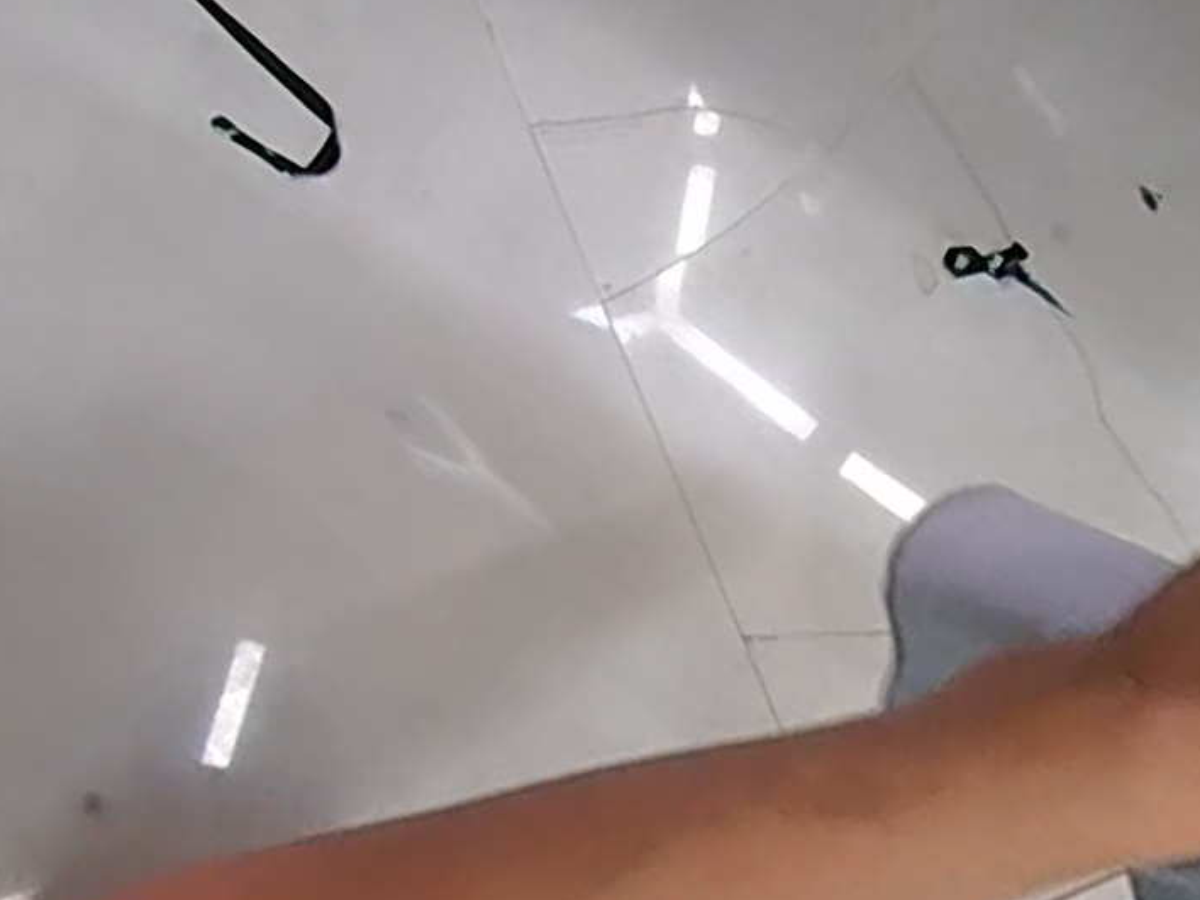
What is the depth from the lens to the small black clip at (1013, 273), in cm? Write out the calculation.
Edges: (941, 266), (1062, 305)
Physical size parallel to the image plane ≈ 6.6 cm
Apparent size = sqrt((1062 - 941)^2 + (305 - 266)^2) = 127 px
Focal length ≈ 1180 px
Distance = focal length * physical size / apparent size = 1180 * 6.6 / 127 = 61.3 cm
